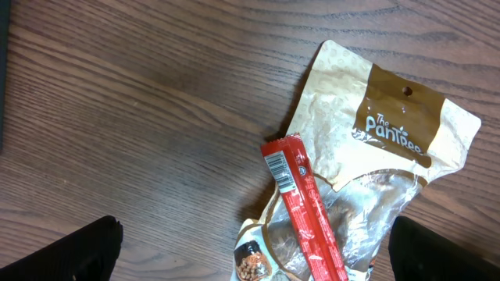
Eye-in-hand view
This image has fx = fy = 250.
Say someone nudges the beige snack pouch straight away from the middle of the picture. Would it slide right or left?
right
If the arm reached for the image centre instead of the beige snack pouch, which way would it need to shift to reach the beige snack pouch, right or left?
right
